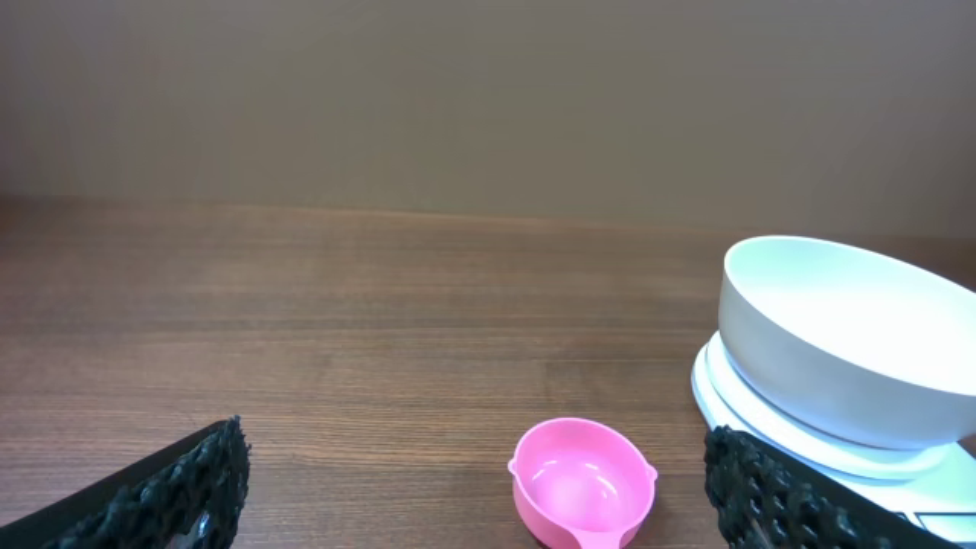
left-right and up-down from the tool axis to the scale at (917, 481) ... Right 24 centimetres, then down 15 centimetres
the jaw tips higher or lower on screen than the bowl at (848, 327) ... Lower
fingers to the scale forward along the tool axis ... 13 centimetres
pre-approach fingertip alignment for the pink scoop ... Right 6 centimetres, then down 16 centimetres
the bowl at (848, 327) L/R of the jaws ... Right
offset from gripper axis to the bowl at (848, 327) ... Right 27 centimetres, then down 12 centimetres
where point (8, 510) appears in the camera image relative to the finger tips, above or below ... Below
